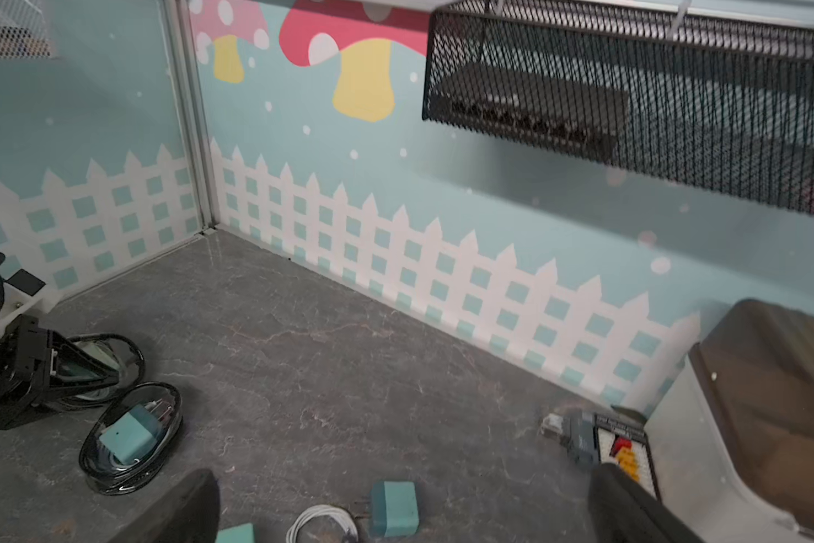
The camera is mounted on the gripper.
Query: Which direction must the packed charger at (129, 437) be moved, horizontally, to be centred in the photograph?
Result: Right
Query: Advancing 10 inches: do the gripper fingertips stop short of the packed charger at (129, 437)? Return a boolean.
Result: False
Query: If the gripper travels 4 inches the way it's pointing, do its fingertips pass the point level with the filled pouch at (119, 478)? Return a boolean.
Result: False
